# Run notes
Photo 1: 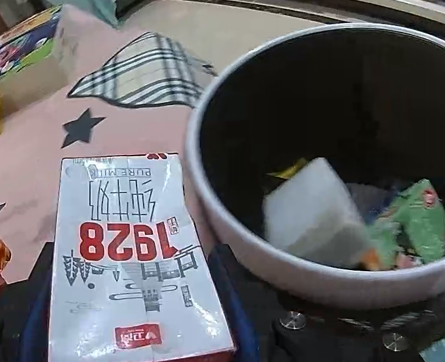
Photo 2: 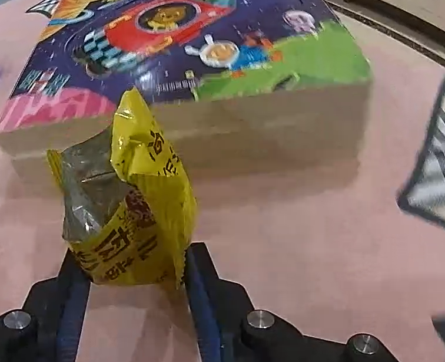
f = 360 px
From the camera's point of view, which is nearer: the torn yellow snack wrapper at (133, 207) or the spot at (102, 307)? the torn yellow snack wrapper at (133, 207)
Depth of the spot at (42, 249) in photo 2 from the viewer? 15.2 cm
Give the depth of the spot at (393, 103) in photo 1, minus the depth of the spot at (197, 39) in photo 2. 9.4 cm
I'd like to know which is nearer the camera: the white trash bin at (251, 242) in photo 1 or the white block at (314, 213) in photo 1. the white trash bin
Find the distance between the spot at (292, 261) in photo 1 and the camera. 13.8 cm
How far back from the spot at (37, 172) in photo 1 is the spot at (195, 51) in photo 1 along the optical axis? 106.8 cm
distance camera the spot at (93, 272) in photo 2 10.0 cm
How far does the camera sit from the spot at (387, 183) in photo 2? 15.4 cm
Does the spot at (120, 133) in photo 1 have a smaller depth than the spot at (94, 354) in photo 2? no
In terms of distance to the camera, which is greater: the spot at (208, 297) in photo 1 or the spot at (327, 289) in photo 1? the spot at (327, 289) in photo 1
